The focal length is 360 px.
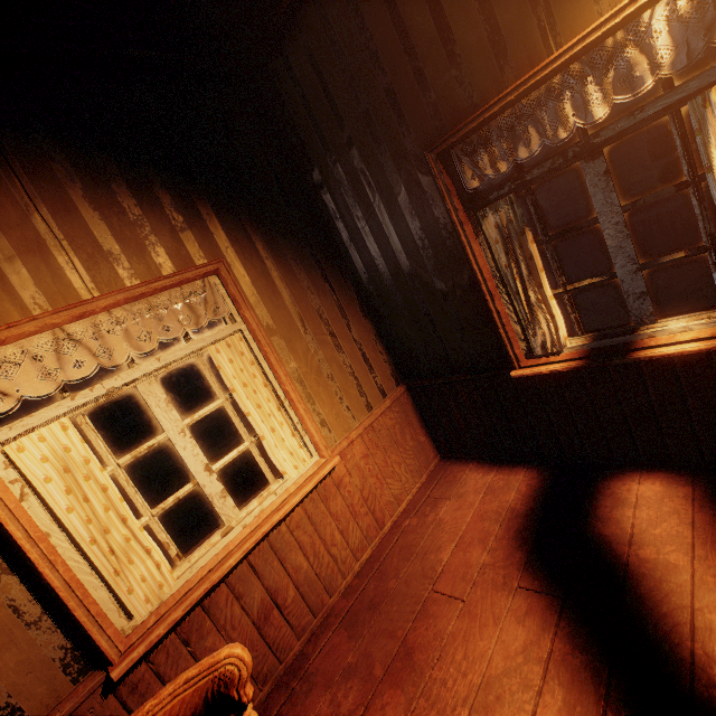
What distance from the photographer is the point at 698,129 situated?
1587mm

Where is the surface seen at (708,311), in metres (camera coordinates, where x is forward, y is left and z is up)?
(1.88, -1.84, 0.24)

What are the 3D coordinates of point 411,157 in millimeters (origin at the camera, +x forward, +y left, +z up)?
(2457, -365, 1378)

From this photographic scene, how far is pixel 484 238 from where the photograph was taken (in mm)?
2363

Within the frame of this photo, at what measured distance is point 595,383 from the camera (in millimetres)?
2338

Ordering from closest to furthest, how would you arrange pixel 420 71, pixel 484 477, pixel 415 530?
pixel 420 71
pixel 415 530
pixel 484 477

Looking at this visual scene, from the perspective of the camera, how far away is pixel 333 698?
193 cm

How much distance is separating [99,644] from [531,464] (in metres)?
2.92

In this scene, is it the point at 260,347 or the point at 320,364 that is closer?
the point at 260,347

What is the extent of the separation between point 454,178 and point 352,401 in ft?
5.92

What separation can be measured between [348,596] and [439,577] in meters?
0.68

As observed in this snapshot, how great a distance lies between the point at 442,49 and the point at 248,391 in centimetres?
236

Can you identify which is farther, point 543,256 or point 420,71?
point 543,256

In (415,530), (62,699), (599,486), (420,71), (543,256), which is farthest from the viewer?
(543,256)

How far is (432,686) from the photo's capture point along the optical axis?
177cm

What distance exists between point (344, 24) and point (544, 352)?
254cm

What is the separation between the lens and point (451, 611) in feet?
6.82

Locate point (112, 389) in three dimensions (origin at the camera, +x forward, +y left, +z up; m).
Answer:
(1.91, 1.31, -0.17)

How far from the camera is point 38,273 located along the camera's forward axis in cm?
181

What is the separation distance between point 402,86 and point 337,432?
2.44m

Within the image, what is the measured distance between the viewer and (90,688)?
64.5 inches

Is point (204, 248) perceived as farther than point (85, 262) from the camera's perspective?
Yes

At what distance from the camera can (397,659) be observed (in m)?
1.97
